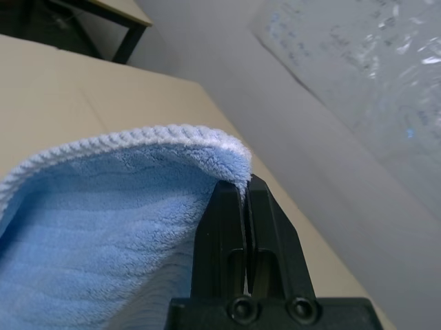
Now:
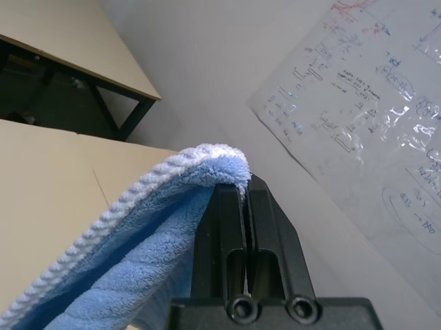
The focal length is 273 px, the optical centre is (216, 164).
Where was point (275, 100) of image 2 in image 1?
[279, 19]
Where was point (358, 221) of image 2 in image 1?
[370, 145]
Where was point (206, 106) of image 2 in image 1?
[203, 35]
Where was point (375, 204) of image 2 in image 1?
[388, 125]
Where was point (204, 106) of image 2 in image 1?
[201, 35]
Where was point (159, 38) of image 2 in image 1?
out of view
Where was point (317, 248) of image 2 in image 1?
[325, 176]
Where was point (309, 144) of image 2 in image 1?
[318, 65]
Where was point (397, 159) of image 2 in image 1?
[416, 73]
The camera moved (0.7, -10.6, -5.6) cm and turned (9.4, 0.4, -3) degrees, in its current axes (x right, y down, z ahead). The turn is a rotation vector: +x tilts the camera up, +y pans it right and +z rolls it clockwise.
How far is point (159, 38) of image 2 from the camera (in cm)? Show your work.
Same point in image 1: out of view, so can't triangulate
Estimated depth ≈ 179.9 cm
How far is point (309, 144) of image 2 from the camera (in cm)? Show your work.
Same point in image 1: (318, 65)
Lens distortion: small
With the camera's turn undone = (318, 65) rotated by (-9.4, -0.4, 3) degrees = (315, 118)
Parallax in y = 118 - 144 = -26 px
Pixels from centre = 118 - 164 = -46 px
Depth = (focal length × move down - pixels from centre × move ahead) / parallax = (273 × (-10.6) - (-46) × (-5.6)) / (-26) = (-2893.8 - 257.6) / (-26) = -3151.4 / (-26) = 121.2 cm
